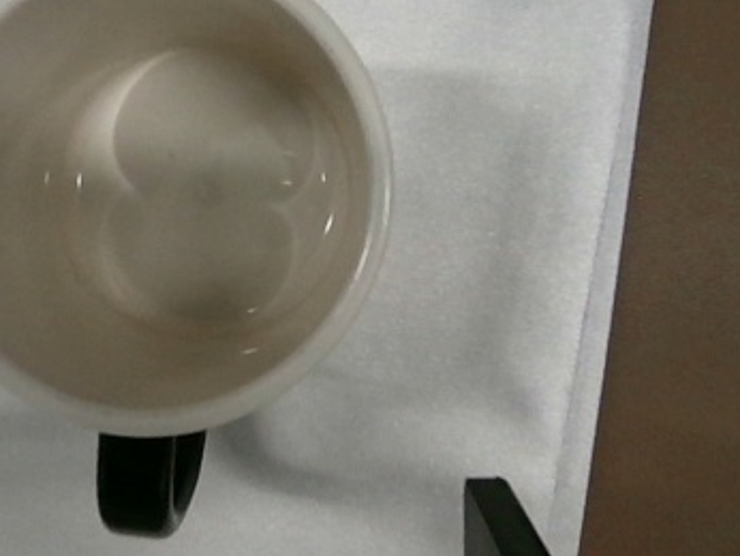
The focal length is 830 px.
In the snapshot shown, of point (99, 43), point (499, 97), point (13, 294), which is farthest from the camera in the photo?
point (499, 97)

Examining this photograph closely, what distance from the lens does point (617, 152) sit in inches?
9.53

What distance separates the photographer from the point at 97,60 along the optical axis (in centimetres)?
22.1

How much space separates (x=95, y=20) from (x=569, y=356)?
15.8 centimetres

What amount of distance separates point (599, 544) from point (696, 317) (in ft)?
0.23

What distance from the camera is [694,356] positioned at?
0.825ft

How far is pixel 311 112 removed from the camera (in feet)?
0.77

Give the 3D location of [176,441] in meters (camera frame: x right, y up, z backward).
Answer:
(-0.043, -0.036, -0.185)

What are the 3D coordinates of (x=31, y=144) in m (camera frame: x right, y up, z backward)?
(-0.091, 0.036, -0.211)

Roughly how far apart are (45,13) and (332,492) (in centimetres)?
15.2

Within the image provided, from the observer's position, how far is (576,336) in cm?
23.9

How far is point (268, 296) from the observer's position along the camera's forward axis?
23.8 centimetres

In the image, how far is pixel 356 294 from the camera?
235 millimetres

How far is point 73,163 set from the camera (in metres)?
0.23

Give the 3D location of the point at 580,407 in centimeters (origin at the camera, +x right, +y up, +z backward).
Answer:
(5.8, -3.6, -24.6)

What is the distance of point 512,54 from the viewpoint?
0.771ft

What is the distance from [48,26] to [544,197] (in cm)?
14.1

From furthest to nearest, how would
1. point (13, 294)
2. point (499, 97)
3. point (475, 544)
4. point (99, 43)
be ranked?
point (499, 97) → point (99, 43) → point (13, 294) → point (475, 544)

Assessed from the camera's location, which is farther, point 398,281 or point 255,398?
point 398,281

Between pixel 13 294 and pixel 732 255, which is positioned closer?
pixel 13 294

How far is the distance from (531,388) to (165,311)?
105mm

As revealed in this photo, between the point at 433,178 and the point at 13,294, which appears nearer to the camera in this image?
the point at 13,294

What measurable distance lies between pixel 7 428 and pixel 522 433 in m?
0.15
